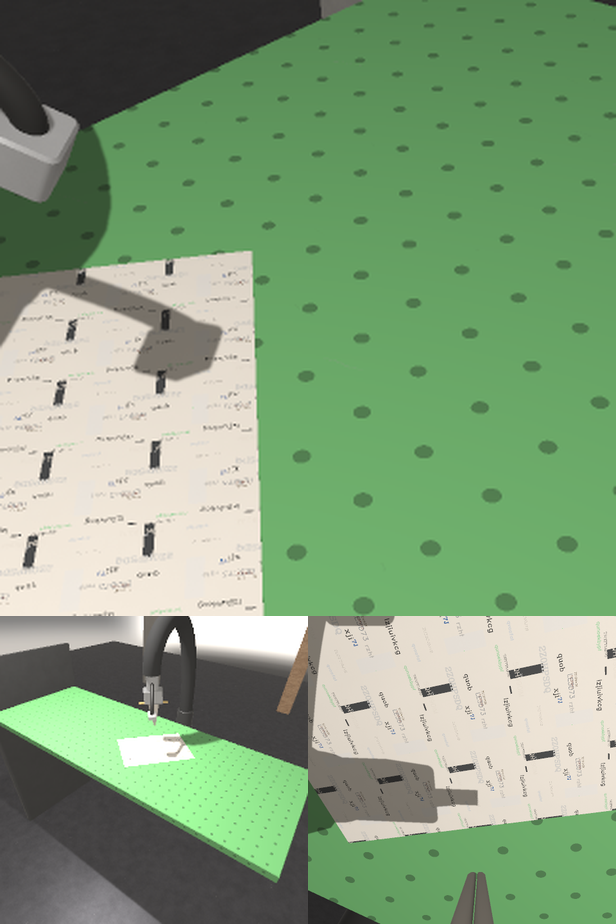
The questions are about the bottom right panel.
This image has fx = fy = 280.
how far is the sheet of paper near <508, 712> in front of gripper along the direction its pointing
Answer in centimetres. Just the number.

6.2

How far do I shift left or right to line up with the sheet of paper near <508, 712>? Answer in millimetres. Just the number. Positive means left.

-18

